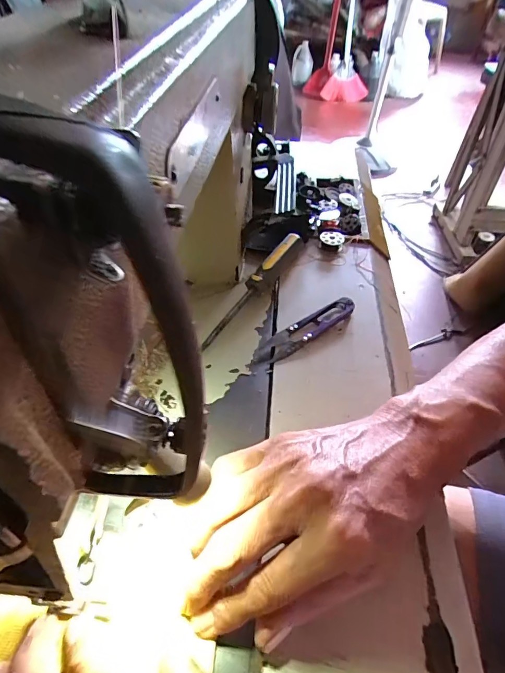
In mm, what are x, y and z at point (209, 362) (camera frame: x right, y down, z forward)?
(-34, 21, 326)

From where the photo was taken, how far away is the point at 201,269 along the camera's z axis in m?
0.386

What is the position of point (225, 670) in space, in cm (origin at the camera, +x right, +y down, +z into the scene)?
(-1.3, 15.8, 19.4)

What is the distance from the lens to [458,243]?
1738 millimetres

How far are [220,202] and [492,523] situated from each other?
39.8cm

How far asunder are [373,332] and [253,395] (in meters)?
0.127

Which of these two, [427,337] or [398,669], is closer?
[398,669]

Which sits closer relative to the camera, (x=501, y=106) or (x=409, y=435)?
(x=409, y=435)

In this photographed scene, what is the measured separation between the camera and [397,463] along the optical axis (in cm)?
21.0

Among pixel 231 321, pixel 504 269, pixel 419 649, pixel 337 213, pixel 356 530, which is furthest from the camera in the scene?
pixel 504 269

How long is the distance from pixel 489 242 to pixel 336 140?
1.140 meters

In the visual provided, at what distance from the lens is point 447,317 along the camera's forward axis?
1.566 metres

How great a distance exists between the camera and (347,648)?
20.1 cm

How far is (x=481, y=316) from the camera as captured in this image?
5.030 feet

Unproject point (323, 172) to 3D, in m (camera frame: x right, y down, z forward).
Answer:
(0.476, -1.096, 2.734)

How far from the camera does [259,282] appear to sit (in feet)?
1.235

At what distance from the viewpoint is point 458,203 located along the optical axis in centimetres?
193.7

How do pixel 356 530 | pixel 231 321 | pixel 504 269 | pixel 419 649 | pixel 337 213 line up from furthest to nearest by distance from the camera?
pixel 504 269
pixel 337 213
pixel 231 321
pixel 419 649
pixel 356 530

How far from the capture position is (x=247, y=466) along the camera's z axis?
0.220 meters

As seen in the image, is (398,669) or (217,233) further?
(217,233)

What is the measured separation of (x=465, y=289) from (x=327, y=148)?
4.458 ft

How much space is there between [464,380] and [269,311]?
0.556ft

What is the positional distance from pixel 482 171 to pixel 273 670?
178.8 cm
